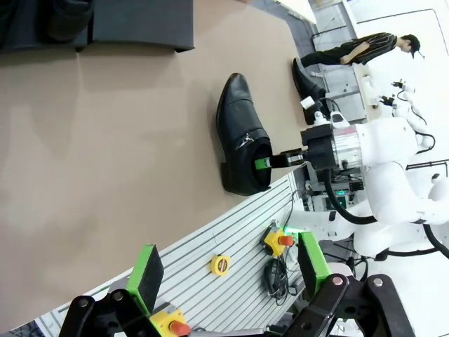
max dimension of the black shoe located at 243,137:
26.7 cm
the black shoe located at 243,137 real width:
10.0 cm
